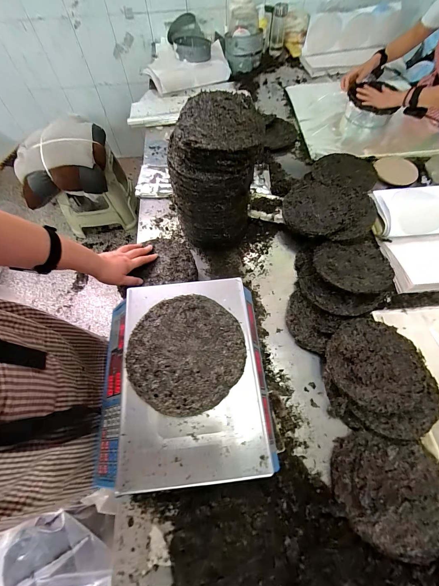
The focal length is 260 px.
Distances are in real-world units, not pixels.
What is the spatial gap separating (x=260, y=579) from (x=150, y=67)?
176.9 cm

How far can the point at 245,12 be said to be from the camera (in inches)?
46.60

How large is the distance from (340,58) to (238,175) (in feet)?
3.96

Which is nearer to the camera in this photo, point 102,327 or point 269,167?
point 269,167

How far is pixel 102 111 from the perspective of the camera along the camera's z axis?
5.842 ft

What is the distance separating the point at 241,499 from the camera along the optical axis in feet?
1.63

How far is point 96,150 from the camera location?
4.257ft

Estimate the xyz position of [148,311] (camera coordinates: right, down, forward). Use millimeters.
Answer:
(-131, 35, 483)

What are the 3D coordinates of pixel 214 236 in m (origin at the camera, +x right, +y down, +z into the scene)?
(-0.015, -0.161, 0.740)

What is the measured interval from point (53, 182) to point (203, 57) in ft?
3.12

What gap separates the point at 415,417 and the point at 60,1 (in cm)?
225.0

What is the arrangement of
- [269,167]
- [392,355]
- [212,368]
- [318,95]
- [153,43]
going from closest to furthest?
[212,368] < [392,355] < [269,167] < [318,95] < [153,43]

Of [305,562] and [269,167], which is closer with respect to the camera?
[305,562]

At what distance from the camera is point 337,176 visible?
859mm

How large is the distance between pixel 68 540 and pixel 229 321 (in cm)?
85.8

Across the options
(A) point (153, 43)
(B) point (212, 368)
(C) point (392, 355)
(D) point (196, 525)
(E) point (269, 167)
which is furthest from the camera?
(A) point (153, 43)

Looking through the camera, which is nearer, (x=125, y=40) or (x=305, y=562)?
(x=305, y=562)

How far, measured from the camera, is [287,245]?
0.81m

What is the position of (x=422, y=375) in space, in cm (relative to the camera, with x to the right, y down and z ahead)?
(42.8, 17.4, 55.1)

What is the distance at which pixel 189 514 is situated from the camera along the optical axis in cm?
49.1

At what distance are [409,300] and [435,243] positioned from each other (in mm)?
228

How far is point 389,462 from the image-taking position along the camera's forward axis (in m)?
0.50

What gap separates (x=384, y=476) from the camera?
48.9 centimetres
